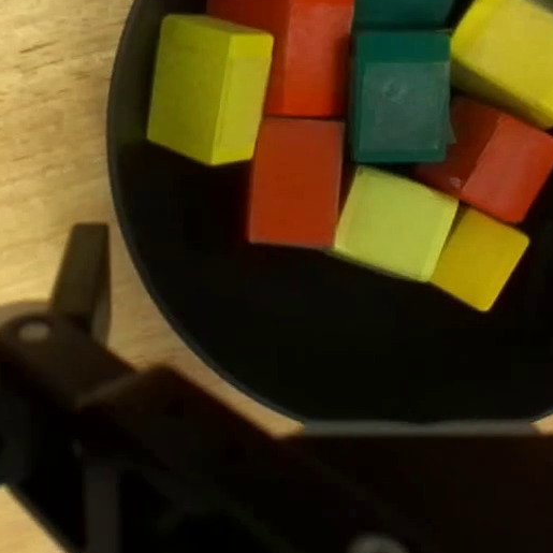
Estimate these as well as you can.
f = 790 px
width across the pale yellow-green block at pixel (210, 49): 32 mm
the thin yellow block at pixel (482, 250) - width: 21 mm
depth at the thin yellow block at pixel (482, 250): 246 mm
